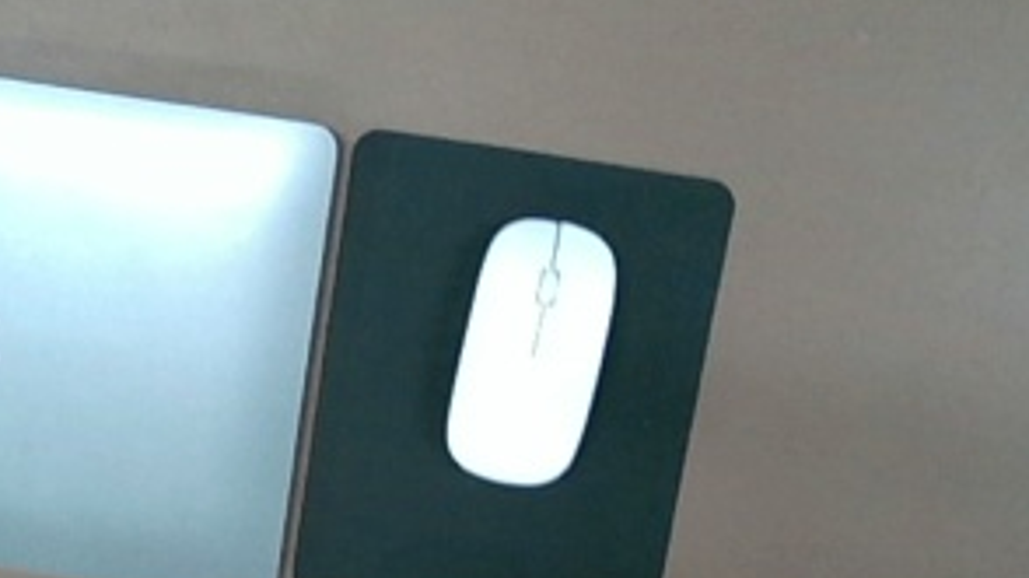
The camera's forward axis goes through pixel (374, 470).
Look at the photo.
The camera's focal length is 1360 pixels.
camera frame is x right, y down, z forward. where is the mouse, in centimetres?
(7.0, -6.2, 57.8)
